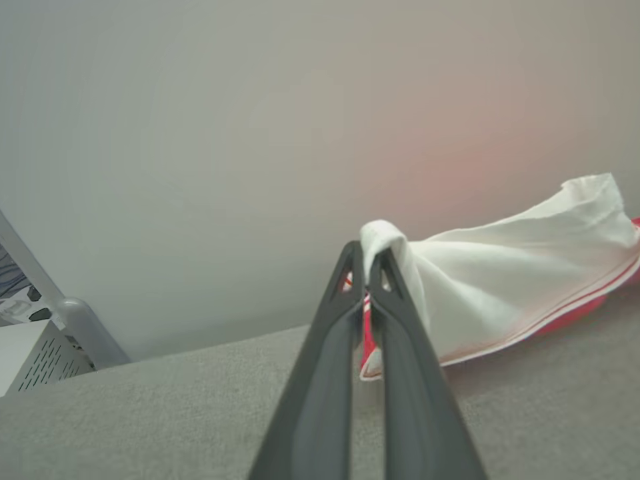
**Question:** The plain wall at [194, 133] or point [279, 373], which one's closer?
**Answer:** point [279, 373]

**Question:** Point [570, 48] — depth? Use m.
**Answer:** 0.315

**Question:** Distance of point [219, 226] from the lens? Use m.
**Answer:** 0.433

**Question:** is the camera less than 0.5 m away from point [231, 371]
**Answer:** Yep.

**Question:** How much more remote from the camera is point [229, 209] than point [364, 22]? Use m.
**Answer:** 0.109

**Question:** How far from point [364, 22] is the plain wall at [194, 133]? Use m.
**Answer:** 0.218

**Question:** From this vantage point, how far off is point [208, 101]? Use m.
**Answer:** 0.356

